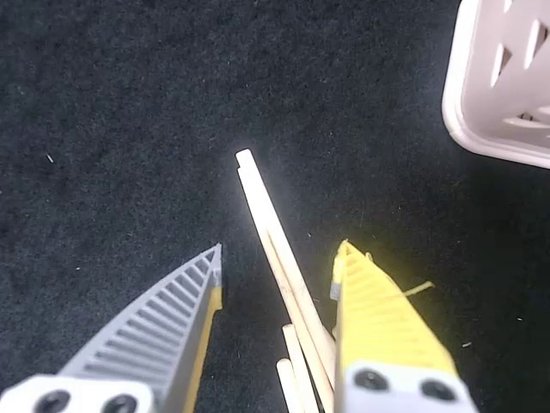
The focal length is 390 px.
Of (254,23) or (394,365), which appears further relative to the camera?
(254,23)

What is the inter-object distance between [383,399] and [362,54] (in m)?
0.13

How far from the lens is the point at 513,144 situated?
15.4 cm

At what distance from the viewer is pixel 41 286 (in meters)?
0.15

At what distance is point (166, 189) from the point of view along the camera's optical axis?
15.7 cm

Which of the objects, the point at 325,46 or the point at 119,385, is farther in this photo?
the point at 325,46

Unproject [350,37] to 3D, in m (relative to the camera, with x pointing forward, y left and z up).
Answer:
(0.163, -0.035, 0.068)

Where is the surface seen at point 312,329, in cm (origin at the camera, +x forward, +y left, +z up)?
(15.3, -1.8, -5.0)

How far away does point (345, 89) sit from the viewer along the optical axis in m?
0.16

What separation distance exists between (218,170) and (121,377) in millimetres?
91

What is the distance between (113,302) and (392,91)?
0.465 ft

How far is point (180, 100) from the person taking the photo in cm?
15.9

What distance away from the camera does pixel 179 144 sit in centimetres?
15.8

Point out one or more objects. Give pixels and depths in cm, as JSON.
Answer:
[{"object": "loose chopsticks", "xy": [271, 227], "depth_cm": 15.6}]

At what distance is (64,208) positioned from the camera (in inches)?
6.13

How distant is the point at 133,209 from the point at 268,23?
0.307ft

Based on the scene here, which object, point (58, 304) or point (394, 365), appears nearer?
point (394, 365)

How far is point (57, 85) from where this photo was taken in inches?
6.19
